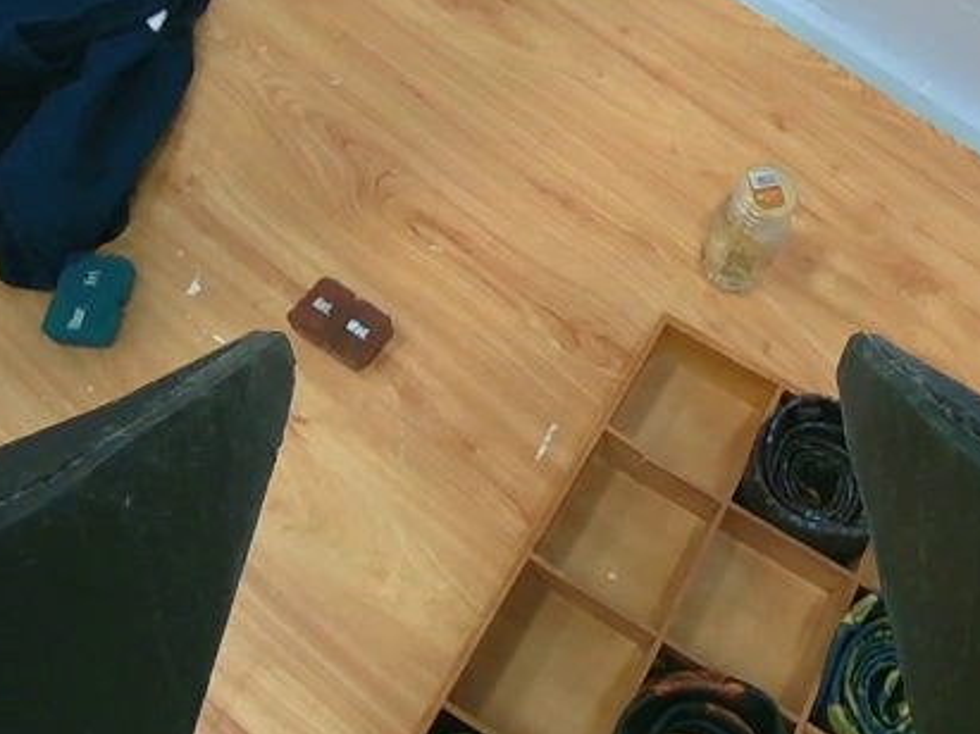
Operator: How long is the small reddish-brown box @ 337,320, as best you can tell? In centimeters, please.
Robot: about 6.0 centimeters
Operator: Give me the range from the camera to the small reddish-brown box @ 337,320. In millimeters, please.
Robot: about 585 millimeters
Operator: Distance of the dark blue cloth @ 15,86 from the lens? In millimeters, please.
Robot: about 600 millimeters
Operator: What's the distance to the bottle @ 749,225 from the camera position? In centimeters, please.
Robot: about 59.4 centimeters
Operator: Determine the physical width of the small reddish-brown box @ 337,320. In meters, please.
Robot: about 0.037 meters
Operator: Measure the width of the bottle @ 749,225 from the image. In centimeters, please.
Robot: about 4.5 centimeters
